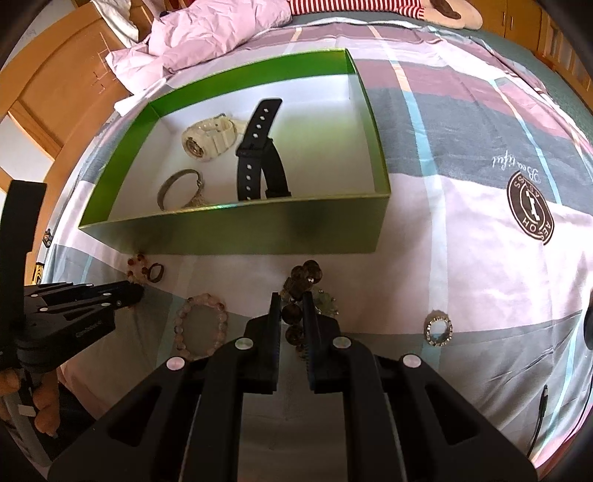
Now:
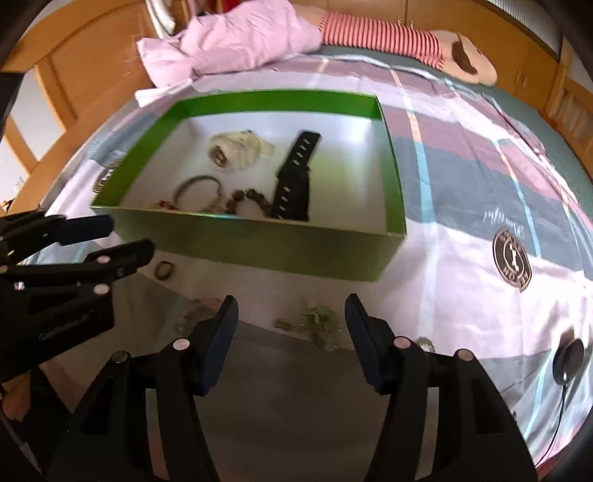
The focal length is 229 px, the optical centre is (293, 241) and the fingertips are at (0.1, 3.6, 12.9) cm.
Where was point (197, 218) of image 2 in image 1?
[177, 215]
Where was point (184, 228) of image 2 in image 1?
[167, 227]
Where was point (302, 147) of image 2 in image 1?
[262, 117]
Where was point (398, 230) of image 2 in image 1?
[383, 190]
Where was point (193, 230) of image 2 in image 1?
[175, 228]
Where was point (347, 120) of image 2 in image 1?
[323, 80]
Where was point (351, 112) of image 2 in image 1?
[325, 71]
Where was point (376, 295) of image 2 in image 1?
[377, 267]
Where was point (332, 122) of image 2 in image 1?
[308, 86]
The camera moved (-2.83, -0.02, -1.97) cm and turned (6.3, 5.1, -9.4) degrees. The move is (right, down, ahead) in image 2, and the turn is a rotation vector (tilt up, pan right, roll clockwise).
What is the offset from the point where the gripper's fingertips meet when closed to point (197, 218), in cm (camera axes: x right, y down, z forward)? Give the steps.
In image 1: (177, 215)
Lens distortion: too large to triangulate
Depth by eye ≈ 14.2 cm
Right of the camera ≈ -6.3 cm
Down from the camera ≈ -1.5 cm
From the fingertips = (right, down, depth) - fingertips = (-6.3, -1.5, 14.2) - (0.1, 3.6, 12.9) = (-6.4, -5.1, 1.3) cm
Is that point where the fingertips would close? no
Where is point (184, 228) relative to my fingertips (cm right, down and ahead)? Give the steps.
In image 1: (167, 227)
Lens distortion: too large to triangulate
Depth by eye ≈ 15.8 cm
Right of the camera ≈ -8.2 cm
Down from the camera ≈ -1.0 cm
From the fingertips = (right, down, depth) - fingertips = (-8.2, -1.0, 15.8) - (0.1, 3.6, 12.9) = (-8.3, -4.6, 2.9) cm
Is that point where the fingertips would close? no
